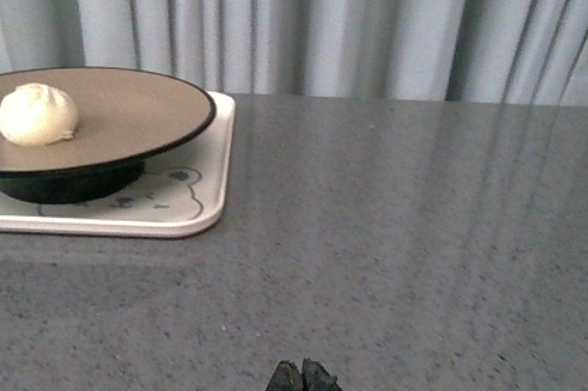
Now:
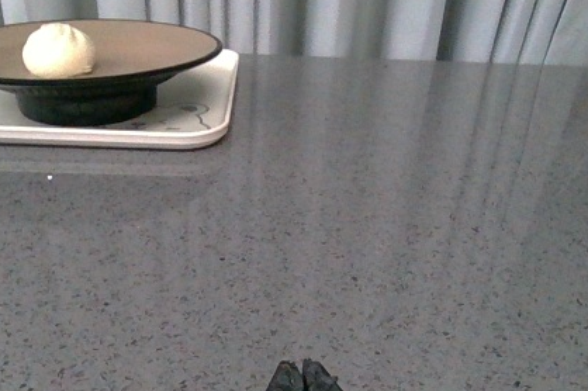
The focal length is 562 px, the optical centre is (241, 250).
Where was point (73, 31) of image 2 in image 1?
[52, 93]
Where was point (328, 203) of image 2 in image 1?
[335, 318]
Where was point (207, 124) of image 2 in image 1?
[199, 200]
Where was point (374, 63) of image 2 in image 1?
[380, 106]
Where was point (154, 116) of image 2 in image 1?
[140, 187]
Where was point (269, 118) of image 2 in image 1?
[268, 188]
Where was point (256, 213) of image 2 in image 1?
[254, 336]
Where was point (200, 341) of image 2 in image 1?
out of view
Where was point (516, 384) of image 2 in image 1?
out of view
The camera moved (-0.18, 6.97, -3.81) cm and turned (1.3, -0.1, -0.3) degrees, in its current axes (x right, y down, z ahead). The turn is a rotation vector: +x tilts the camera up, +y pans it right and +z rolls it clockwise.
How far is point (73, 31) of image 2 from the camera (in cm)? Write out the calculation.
Same point in image 1: (52, 93)
Lens distortion: small
Without the rotation = (52, 93) rotated by (-1.3, 0.1, 0.3) degrees = (55, 106)
Disparity in y = 106 − 31 = 75 px
Pixels from centre = 106 − 250 = -144 px
Depth = (focal length × move down − pixels from centre × move ahead) ÷ disparity = (562 × 6.97 − (-144) × (-3.81)) ÷ 75 = (3917.14 − 548.64) ÷ 75 = 3368.5 ÷ 75 = 44.9 cm
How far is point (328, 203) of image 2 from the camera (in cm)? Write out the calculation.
Same point in image 1: (335, 318)
Lens distortion: small
Without the rotation = (335, 318) rotated by (-1.3, 0.1, 0.3) degrees = (336, 331)
Disparity in y = 331 − 203 = 128 px
Pixels from centre = 331 − 250 = 81 px
Depth = (focal length × move down − pixels from centre × move ahead) ÷ disparity = (562 × 6.97 − 81 × (-3.81)) ÷ 128 = (3917.14 − (-308.61)) ÷ 128 = 4225.75 ÷ 128 = 33.0 cm
